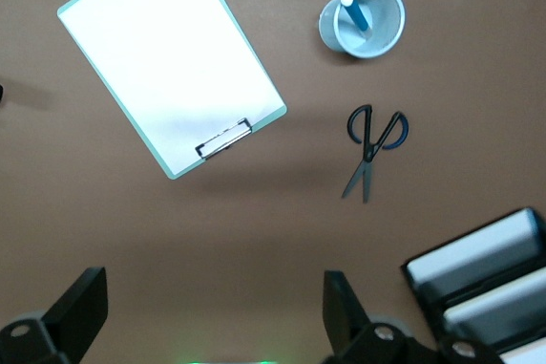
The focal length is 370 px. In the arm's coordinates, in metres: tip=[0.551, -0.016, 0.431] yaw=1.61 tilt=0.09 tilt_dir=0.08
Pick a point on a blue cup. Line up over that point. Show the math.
Blue cup: at (379, 43)
Going straight down, the gripper lands at: (232, 126)
Gap right in the picture ≈ 0.202 m
Gap up in the picture ≈ 0.120 m
Picture right, in the arm's axes = (cos(yaw), sin(yaw)) = (cos(1.61), sin(1.61)) = (-0.039, 0.999)
Picture up, in the arm's axes = (-sin(yaw), cos(yaw)) = (-0.999, -0.039)
Move = gap right × picture right + gap up × picture up = 0.202 × (-0.039, 0.999) + 0.120 × (-0.999, -0.039) = (-0.128, 0.197) m
Goal = tip + move = (0.551, -0.016) + (-0.128, 0.197) = (0.423, 0.181) m
Length of the move = √((-0.128)² + 0.197²) = 0.235 m
Already lined up (within 0.02 m)? 0.235 ≥ 0.02, so no
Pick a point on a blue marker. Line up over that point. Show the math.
Blue marker: at (355, 14)
Going straight down, the gripper lands at: (232, 126)
Gap right in the picture ≈ 0.163 m
Gap up in the picture ≈ 0.156 m
Picture right, in the arm's axes = (cos(yaw), sin(yaw)) = (cos(1.61), sin(1.61)) = (-0.039, 0.999)
Picture up, in the arm's axes = (-sin(yaw), cos(yaw)) = (-0.999, -0.039)
Move = gap right × picture right + gap up × picture up = 0.163 × (-0.039, 0.999) + 0.156 × (-0.999, -0.039) = (-0.162, 0.157) m
Goal = tip + move = (0.551, -0.016) + (-0.162, 0.157) = (0.389, 0.141) m
Length of the move = √((-0.162)² + 0.157²) = 0.226 m
Already lined up (within 0.02 m)? 0.226 ≥ 0.02, so no
